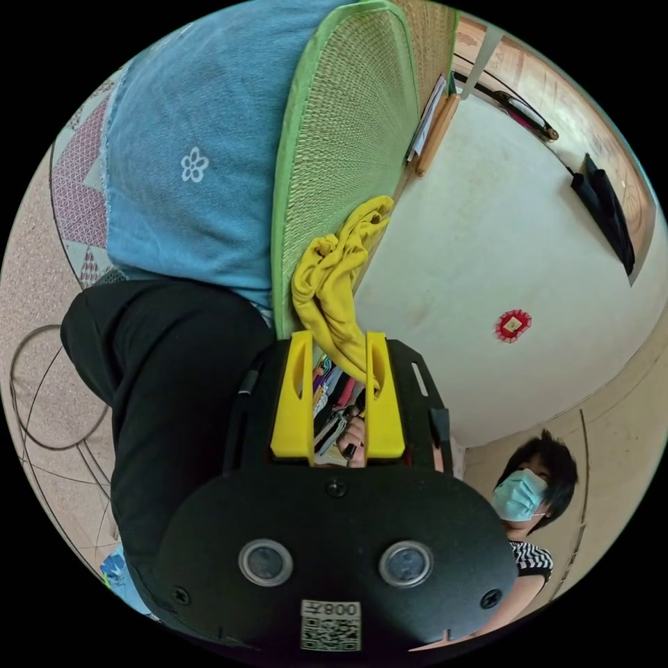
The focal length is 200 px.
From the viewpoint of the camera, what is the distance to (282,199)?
15.4 centimetres

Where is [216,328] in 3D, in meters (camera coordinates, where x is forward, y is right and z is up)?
(0.210, -0.145, 0.015)

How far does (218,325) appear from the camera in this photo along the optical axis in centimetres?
21.5

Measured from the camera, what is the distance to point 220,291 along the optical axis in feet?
0.80

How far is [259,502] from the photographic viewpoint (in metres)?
0.04

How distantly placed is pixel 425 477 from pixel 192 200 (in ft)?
0.94

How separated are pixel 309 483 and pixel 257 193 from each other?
234mm

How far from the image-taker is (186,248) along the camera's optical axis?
19.3 cm

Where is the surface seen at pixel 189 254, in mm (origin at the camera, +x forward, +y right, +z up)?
(198, -191, 112)

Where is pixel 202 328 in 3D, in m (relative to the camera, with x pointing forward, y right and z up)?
(0.196, -0.155, 0.014)

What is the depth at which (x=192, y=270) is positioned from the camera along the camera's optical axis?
208 millimetres

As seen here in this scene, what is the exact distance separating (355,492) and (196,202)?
0.888 ft

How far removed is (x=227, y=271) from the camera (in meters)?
0.22

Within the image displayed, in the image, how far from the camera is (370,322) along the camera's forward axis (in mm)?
1550

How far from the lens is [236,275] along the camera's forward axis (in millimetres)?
231

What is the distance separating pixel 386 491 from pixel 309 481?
0.02 m
